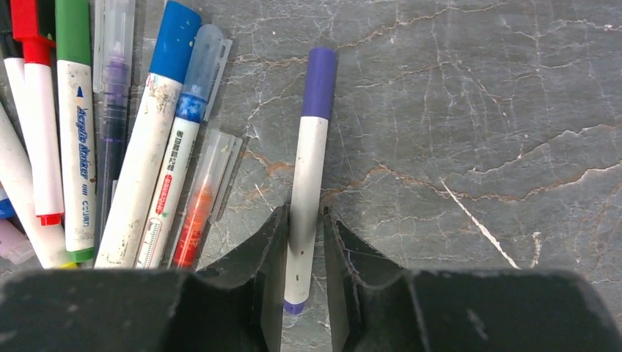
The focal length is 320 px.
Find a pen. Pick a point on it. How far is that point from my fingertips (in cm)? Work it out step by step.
Where the fingertips would meet: at (305, 212), depth ≈ 15.0 cm
Pen: at (180, 25), depth ≈ 13.4 cm
Forward = object depth - fingertip depth = 13.4 - 15.0 = -1.6 cm
Right of the fingertips ≈ -5.3 cm
Down from the fingertips ≈ -8.1 cm
Straight-line distance = √(forward² + right² + down²) = √((-1.6)² + (-5.3)² + (-8.1)²) = 9.8 cm
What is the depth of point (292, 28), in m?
0.146
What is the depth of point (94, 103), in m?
0.151
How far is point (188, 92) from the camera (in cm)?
14.0
